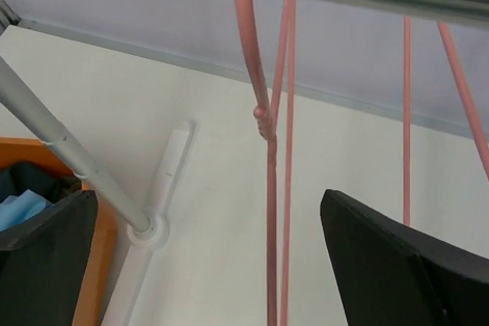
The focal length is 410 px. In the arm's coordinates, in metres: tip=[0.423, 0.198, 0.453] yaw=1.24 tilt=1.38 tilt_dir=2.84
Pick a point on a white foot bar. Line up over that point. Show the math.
White foot bar: at (151, 235)
Where the gripper would land: (260, 323)
Offset right in the picture ≈ -0.145 m
Offset up in the picture ≈ 0.114 m
Picture right, in the arm's axes = (cos(yaw), sin(yaw)) = (cos(1.24), sin(1.24)) = (0.325, 0.946)
Picture up, in the arm's axes = (-sin(yaw), cos(yaw)) = (-0.946, 0.325)
Move = offset right × picture right + offset up × picture up = -0.145 × (0.325, 0.946) + 0.114 × (-0.946, 0.325) = (-0.155, -0.100) m
Target = tip + move = (0.423, 0.198) + (-0.155, -0.100) = (0.268, 0.098) m
Distance to move = √((-0.155)² + (-0.100)²) = 0.184 m
Lined up before the move (within 0.02 m)? 0.184 ≥ 0.02, so no
